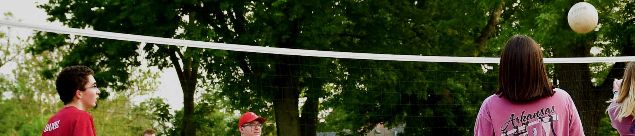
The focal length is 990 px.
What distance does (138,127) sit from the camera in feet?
60.6

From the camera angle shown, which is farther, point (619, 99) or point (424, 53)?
point (424, 53)

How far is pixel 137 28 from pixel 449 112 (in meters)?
7.05

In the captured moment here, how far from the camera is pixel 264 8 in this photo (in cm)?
2018

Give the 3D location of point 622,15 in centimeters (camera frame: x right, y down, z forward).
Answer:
(537, -93, 1713)

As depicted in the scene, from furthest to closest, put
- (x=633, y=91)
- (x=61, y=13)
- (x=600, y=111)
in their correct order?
(x=61, y=13)
(x=600, y=111)
(x=633, y=91)

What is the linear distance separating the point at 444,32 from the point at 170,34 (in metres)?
5.88

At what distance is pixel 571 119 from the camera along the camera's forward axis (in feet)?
13.8

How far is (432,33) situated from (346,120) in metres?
3.05

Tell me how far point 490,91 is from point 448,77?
1019 millimetres

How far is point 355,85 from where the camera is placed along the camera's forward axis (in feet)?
64.2

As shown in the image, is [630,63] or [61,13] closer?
[630,63]

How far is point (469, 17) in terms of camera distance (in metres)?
20.2

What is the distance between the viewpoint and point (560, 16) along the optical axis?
663 inches

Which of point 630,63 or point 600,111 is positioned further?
point 600,111

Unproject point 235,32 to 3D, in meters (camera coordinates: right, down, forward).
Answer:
(-1.75, -0.77, 21.35)

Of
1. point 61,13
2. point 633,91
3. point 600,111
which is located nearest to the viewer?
point 633,91

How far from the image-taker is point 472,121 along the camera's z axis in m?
23.0

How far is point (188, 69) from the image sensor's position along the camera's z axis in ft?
71.2

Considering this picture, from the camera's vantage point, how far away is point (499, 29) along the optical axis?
2341 centimetres

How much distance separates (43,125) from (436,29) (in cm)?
946

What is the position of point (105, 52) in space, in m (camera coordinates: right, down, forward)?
(-4.46, -0.33, 21.07)

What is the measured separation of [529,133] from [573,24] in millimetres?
7215
